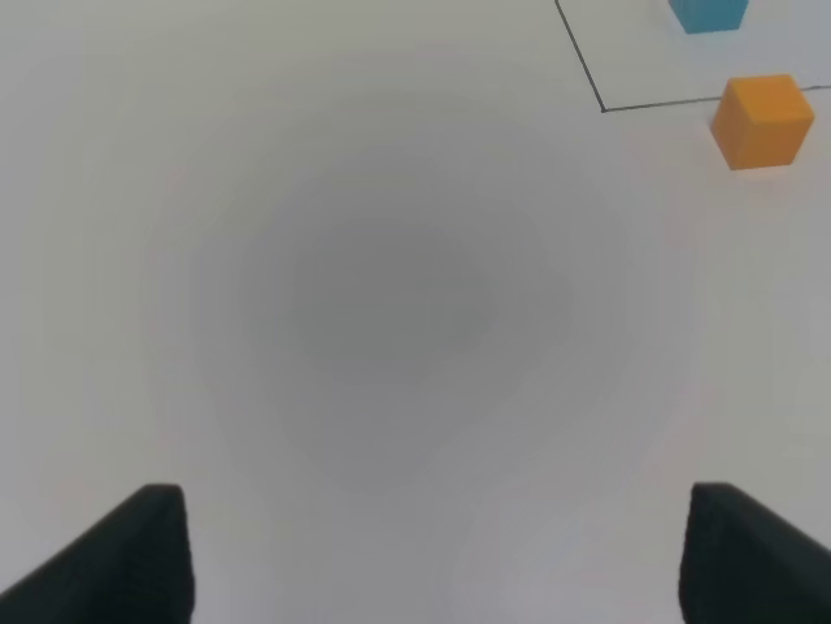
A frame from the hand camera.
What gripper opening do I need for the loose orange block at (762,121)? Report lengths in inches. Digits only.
2.3
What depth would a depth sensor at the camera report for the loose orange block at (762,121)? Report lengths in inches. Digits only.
18.4
